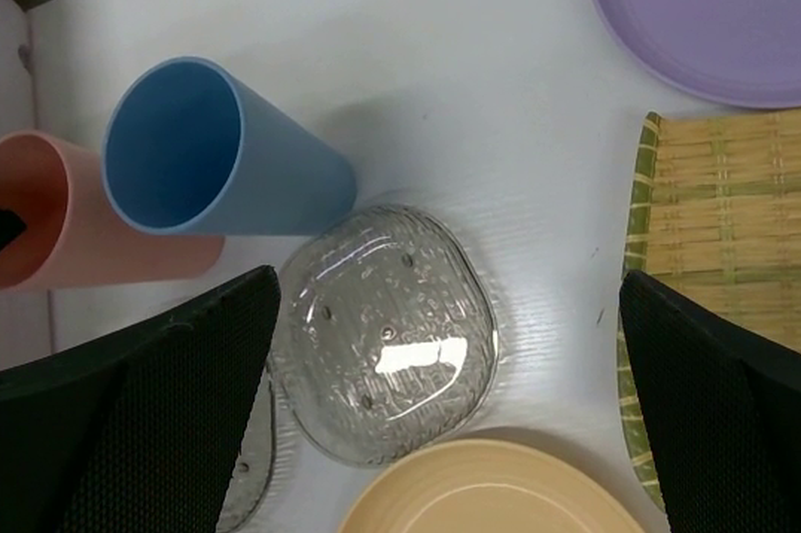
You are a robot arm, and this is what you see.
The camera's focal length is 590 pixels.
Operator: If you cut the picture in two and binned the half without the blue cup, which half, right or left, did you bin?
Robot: right
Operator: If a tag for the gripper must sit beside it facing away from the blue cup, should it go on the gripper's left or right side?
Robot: right
